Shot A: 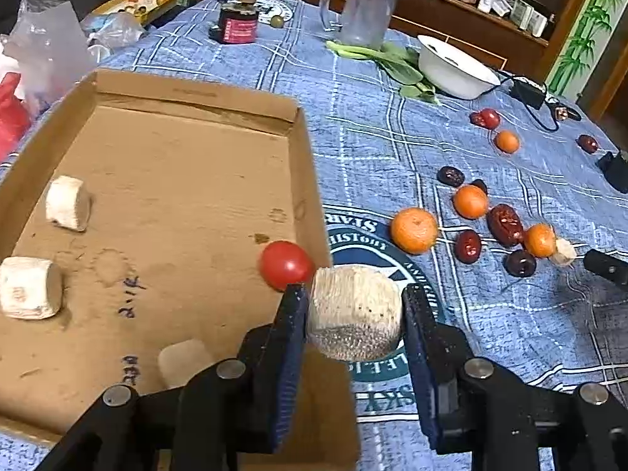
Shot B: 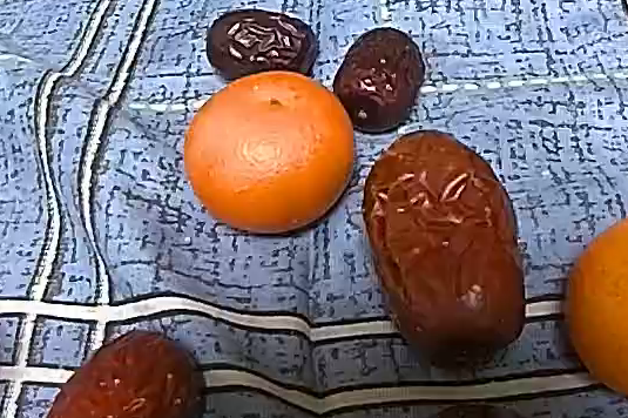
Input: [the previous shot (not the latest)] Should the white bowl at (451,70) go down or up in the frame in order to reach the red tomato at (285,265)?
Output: down
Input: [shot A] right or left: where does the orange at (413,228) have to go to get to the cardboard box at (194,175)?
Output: left
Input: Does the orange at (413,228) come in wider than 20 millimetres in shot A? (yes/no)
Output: yes
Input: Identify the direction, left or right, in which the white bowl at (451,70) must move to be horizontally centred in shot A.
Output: left
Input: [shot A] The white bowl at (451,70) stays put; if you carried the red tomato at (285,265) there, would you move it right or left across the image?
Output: right
